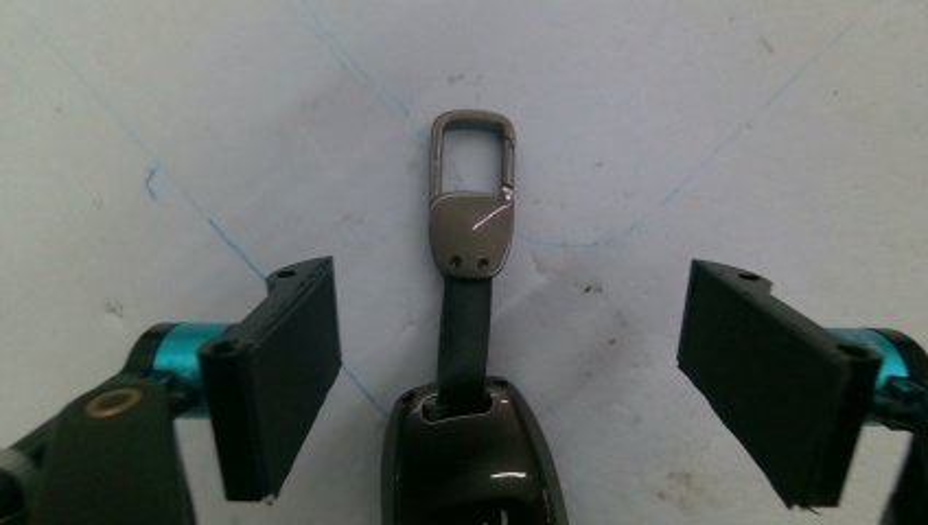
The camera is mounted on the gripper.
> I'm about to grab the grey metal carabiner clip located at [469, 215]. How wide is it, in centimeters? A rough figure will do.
I'd put it at 2 centimeters.
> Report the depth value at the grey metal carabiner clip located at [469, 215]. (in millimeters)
114 millimeters from the camera.
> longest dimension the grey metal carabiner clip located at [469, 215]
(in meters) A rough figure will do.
Roughly 0.04 meters.
